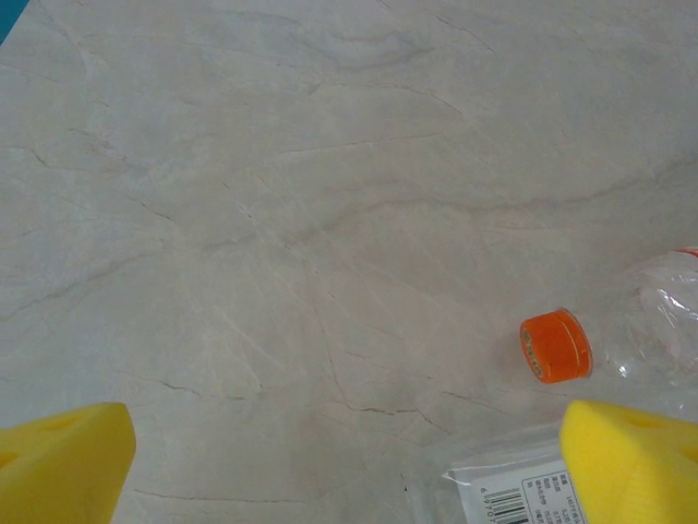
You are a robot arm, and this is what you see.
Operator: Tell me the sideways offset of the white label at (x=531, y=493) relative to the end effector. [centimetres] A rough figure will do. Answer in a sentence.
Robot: Lining my fingers up with the white label at (x=531, y=493) takes a sideways move of 7 centimetres to the right.
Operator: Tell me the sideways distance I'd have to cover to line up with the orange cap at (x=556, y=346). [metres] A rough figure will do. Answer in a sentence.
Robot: The lateral move that lines the hand up with the orange cap at (x=556, y=346) is 0.09 metres to the right.
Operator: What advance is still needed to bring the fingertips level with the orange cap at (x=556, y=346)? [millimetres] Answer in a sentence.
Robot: Along the tool axis, the orange cap at (x=556, y=346) sits beyond the tool tip by 80 millimetres.
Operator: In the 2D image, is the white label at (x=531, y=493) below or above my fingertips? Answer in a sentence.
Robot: In the 2D image, the white label at (x=531, y=493) is below the fingertips.
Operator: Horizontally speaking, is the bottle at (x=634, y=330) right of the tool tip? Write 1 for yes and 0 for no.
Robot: 1
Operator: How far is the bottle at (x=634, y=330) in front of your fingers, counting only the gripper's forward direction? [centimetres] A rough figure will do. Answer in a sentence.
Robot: The fingertips would come level with the bottle at (x=634, y=330) after a forward move of 8 centimetres.
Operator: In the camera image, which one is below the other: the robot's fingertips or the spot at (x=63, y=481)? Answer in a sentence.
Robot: The spot at (x=63, y=481) appears below the robot's fingertips in the camera image.
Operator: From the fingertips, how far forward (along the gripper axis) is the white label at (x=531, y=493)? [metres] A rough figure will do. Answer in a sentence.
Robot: Only counting the approach direction, the white label at (x=531, y=493) is forward of the fingertip plane by 0.03 metres.
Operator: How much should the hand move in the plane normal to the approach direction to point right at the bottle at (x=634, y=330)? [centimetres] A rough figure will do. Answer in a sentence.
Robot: The gripper should go 12 centimetres to the right and 3 centimetres down.
